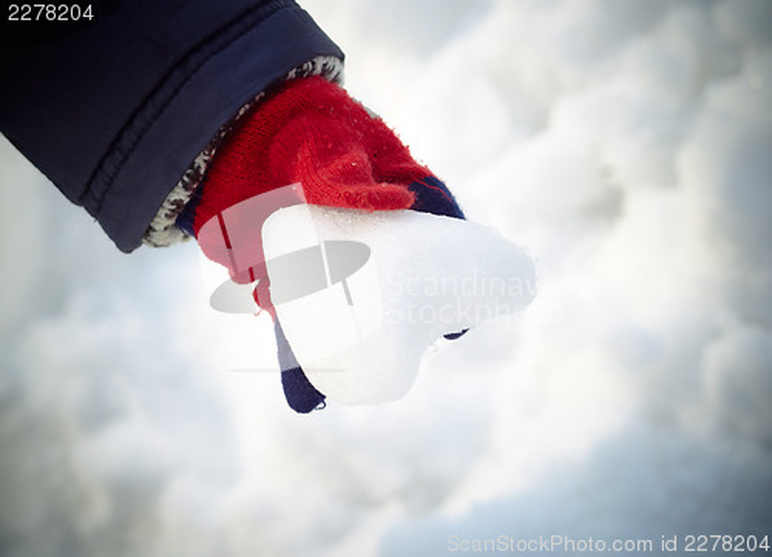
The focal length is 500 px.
Input: Along whichever side is longest, how long is the jacket cuff located at (x=199, y=165)? [centimeters] Just the number.
Output: 12.9
Input: Width across the snow heart located at (x=383, y=292), please. [centimeters] Just the number.
Output: 10.4
Input: Which is closer to the camera if you compare the jacket cuff located at (x=199, y=165) and the snow heart located at (x=383, y=292)?
Output: snow heart
